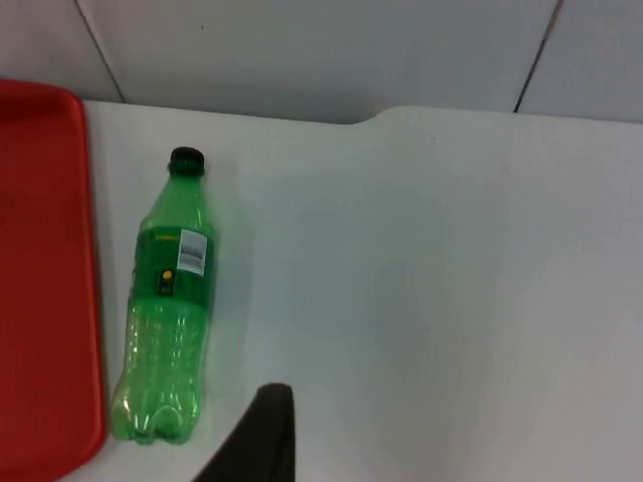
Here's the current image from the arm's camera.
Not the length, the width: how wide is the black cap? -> about 2.7 cm
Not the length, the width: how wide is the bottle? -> about 6.0 cm
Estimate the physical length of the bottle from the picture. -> about 23.9 cm
